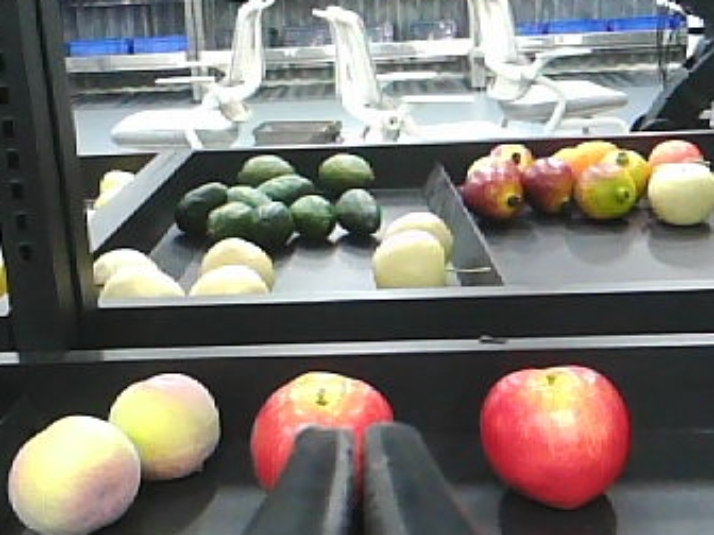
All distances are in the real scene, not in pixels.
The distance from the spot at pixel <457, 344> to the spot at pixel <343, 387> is 0.13 metres.
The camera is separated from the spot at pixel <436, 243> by 1.06 metres.
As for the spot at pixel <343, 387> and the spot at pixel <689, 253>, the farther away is the spot at pixel <689, 253>.
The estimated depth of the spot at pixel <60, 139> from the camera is 0.85 metres.
